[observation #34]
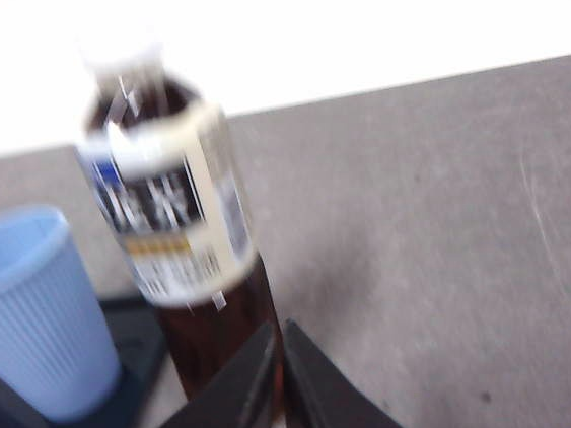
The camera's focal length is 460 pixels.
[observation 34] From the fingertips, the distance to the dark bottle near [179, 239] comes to 0.079 meters.
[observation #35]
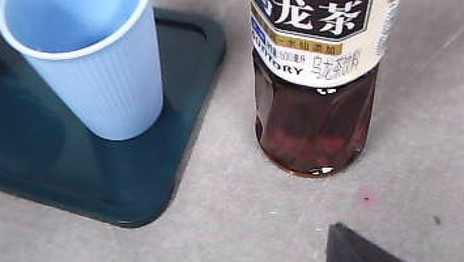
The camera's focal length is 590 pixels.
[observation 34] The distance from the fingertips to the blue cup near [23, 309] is 0.171 meters.
